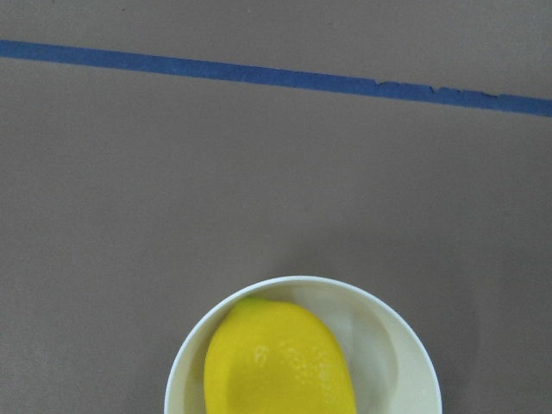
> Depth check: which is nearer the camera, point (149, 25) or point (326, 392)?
Point (326, 392).
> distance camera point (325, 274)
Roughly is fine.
Approx. 0.21 m.
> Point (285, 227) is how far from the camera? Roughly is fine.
Approx. 0.22 m.
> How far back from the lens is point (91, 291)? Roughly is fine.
Approx. 0.21 m.
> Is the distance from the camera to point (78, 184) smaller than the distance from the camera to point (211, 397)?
No.
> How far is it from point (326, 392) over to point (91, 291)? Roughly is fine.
Approx. 0.13 m.
